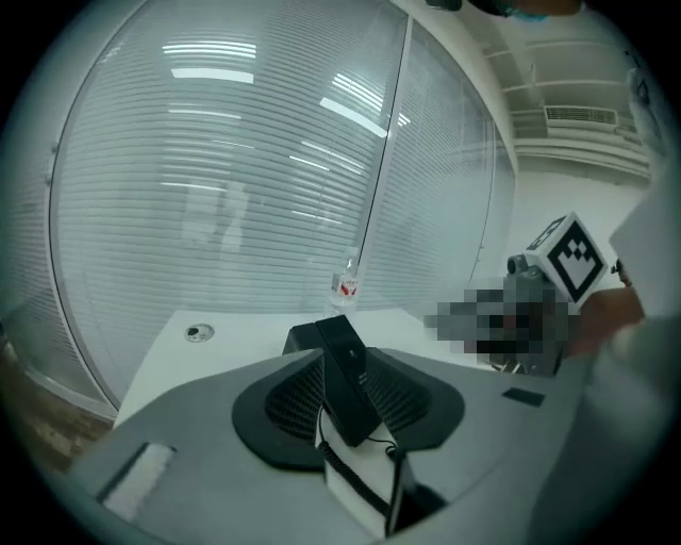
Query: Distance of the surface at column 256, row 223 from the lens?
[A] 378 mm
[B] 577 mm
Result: A
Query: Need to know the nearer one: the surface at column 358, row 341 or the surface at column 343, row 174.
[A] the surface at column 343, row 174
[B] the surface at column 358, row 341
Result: B
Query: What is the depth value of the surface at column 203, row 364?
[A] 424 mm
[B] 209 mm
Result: B
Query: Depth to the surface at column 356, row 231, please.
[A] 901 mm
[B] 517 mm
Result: B
